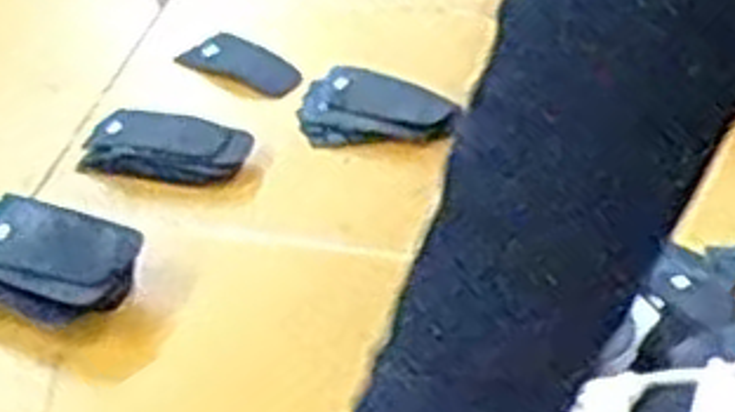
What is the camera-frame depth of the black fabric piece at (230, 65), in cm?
81.5
